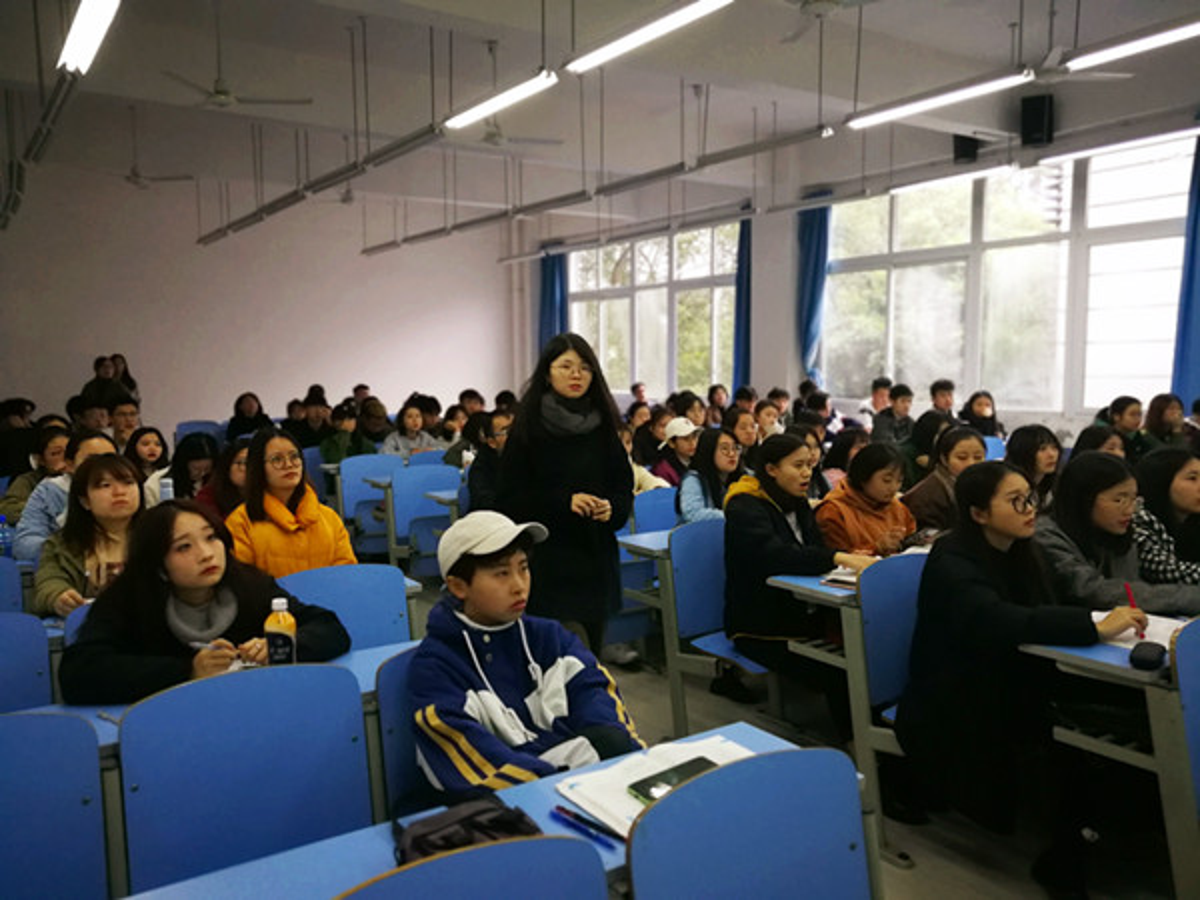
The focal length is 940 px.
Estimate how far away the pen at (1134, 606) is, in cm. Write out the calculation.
Edge pixels: (1127, 582), (1143, 639)
Physical size across the line of sight ≈ 15.9 cm
Apparent size = √((1143 - 1127)² + (639 - 582)²) = 59 px
Depth = focal length × physical size / apparent size = 940 × 15.9 / 59 = 253.3 cm
